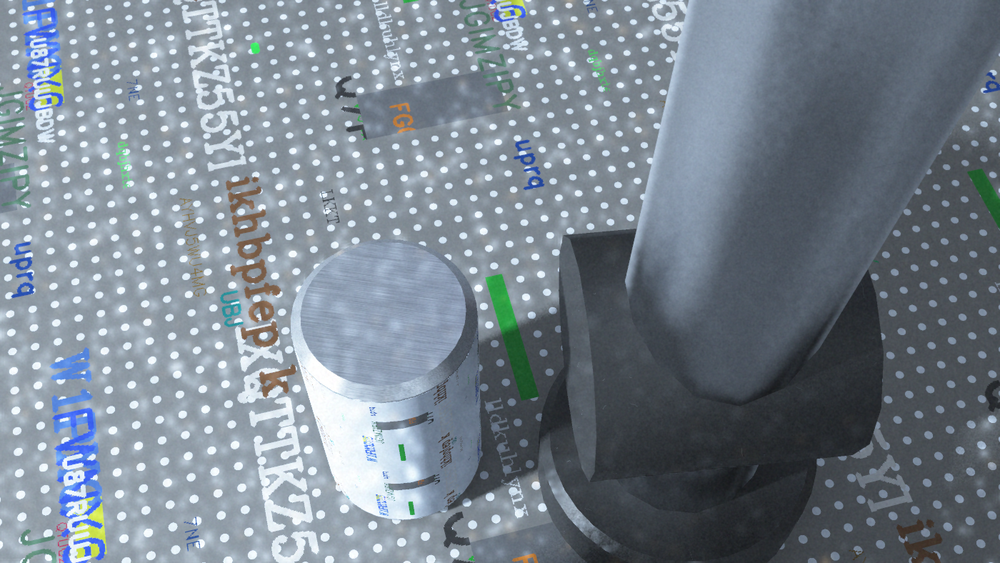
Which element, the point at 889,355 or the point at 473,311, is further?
the point at 889,355

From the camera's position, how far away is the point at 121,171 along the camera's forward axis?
0.608 meters

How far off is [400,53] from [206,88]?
10.3 centimetres

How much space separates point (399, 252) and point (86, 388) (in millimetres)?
193

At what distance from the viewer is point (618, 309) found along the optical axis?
0.388 metres

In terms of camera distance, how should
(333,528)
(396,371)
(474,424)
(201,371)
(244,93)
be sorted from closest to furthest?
1. (396,371)
2. (474,424)
3. (333,528)
4. (201,371)
5. (244,93)

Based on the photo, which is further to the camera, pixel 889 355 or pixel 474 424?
pixel 889 355

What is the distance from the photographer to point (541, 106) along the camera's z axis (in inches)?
24.82

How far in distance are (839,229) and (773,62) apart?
6.2 cm

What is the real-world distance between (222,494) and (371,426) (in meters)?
0.123

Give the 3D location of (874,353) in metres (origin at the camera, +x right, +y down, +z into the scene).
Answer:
(0.120, 0.023, 0.389)

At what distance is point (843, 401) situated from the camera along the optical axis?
0.393 meters

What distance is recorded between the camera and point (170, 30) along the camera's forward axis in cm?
65.7

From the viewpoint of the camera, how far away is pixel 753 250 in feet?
0.988

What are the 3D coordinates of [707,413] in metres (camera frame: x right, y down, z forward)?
(0.067, 0.042, 0.391)

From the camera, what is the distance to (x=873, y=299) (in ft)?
1.282

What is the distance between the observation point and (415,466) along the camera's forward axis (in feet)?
1.520

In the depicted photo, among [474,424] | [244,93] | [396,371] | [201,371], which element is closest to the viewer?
[396,371]

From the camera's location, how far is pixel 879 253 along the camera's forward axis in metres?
0.584

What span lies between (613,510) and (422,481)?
7.6cm

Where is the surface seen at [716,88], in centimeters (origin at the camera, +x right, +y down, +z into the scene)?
(4.7, -4.2, 26.5)

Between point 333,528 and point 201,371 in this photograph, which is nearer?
point 333,528

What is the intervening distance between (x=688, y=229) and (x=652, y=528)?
0.642 feet
